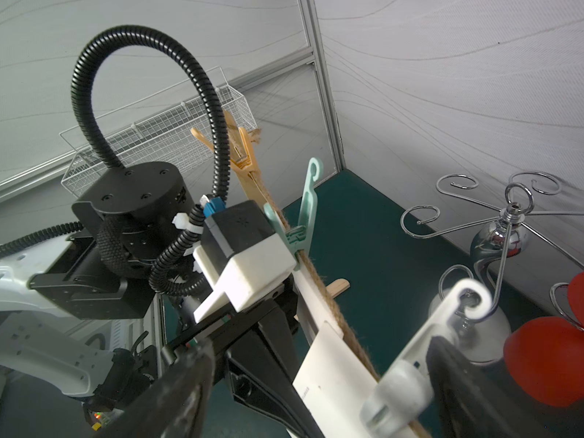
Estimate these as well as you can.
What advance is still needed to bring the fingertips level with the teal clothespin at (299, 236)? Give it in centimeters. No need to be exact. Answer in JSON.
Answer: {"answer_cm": 6}
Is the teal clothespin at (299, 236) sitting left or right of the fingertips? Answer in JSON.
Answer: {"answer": "left"}
